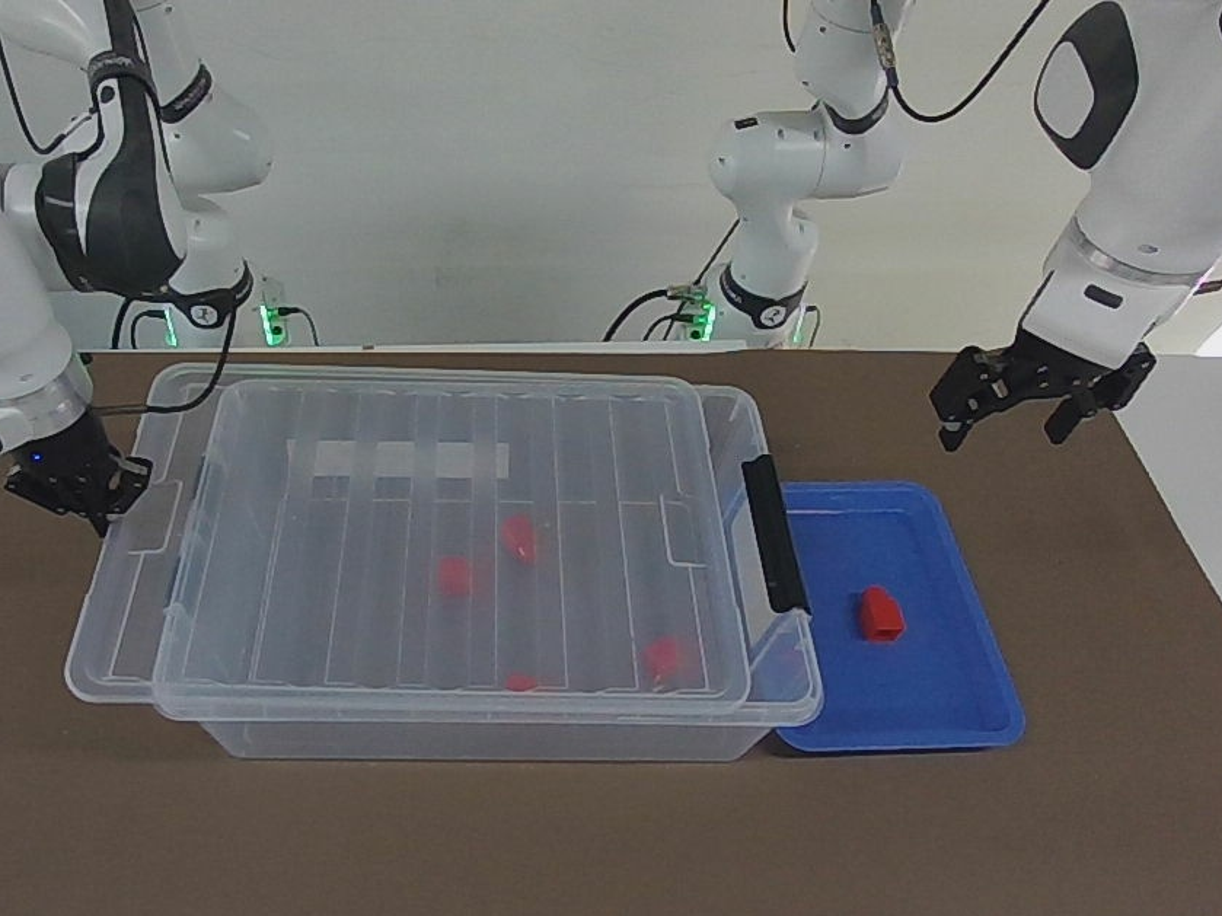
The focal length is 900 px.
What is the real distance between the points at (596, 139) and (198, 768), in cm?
133.1
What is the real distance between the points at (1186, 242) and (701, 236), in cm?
138.4
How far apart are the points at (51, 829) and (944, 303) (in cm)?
203.4
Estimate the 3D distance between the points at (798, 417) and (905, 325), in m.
1.09
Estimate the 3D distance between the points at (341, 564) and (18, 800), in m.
0.40
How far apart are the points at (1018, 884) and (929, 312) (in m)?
1.54
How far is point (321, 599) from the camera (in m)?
0.81
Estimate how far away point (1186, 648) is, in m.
1.00
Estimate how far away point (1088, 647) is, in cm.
99.8
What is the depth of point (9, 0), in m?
0.69
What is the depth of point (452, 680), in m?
0.76
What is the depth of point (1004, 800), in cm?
89.3
